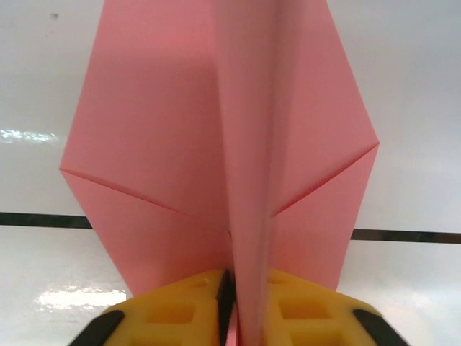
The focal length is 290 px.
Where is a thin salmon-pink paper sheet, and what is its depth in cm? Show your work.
Pixel: (221, 148)
Edge pixels: (75, 116), (362, 193)
Size in the image = sqrt((362 - 75)^2 + (193 - 116)^2) = 297 px
True size ≈ 9.1 cm
Distance from the camera = focal length * true size / size in the image = 290 * 9.1 / 297 = 8.9 cm
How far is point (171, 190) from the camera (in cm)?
8.4
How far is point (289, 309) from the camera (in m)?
0.071
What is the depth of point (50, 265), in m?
0.086
